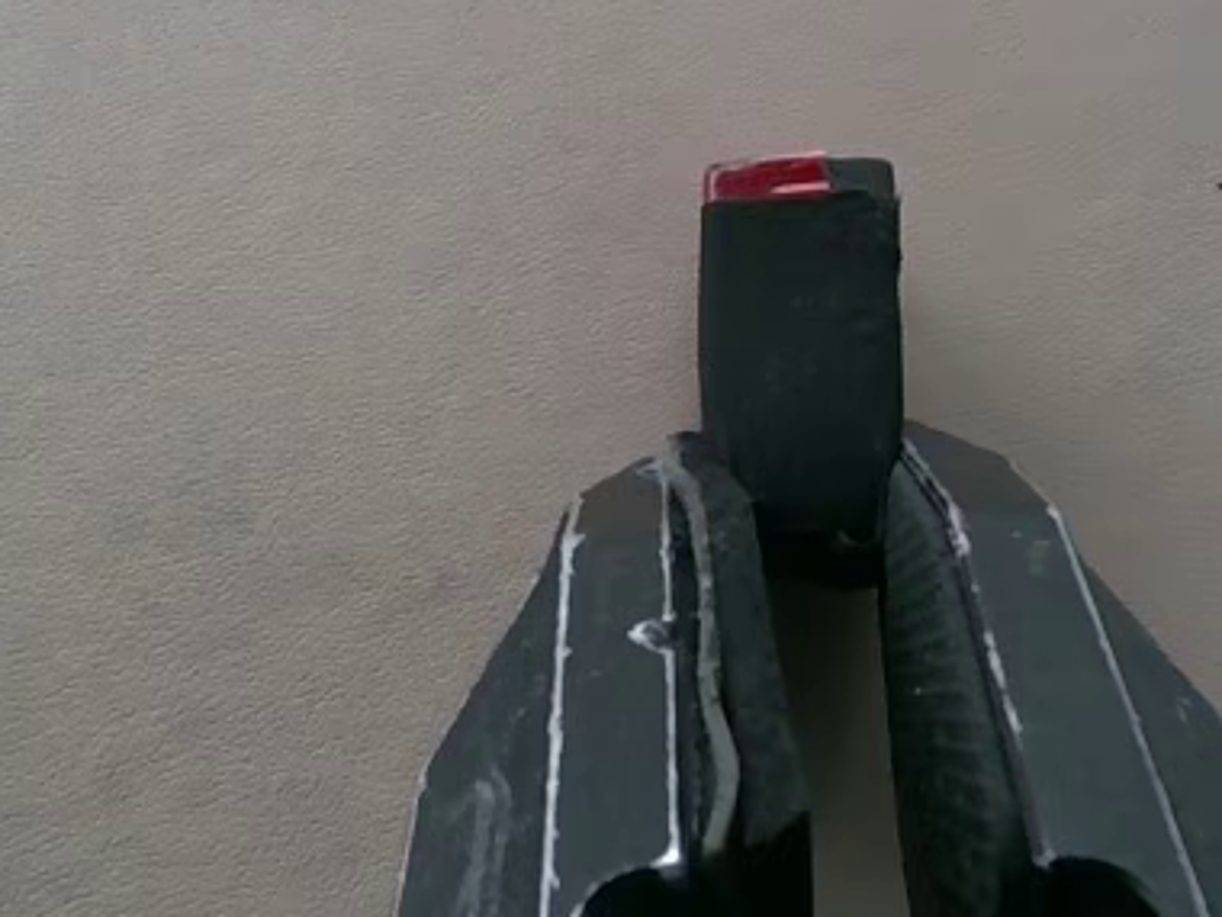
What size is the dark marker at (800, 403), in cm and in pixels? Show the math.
Actual span ~ 3.2 cm
Opposite edges: (800, 159), (800, 574)
Span in the image = 574 - 159 = 415 px
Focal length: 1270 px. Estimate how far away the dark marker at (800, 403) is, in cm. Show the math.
Distance from the camera = focal length * actual span / span in the image = 1270 * 3.2 / 415 = 9.8 cm
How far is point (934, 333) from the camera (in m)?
0.115
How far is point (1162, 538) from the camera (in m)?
0.108
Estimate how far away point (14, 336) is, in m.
0.112
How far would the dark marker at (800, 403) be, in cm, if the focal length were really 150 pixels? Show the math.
Distance from the camera = focal length * actual span / span in the image = 150 * 3.2 / 415 = 1.2 cm
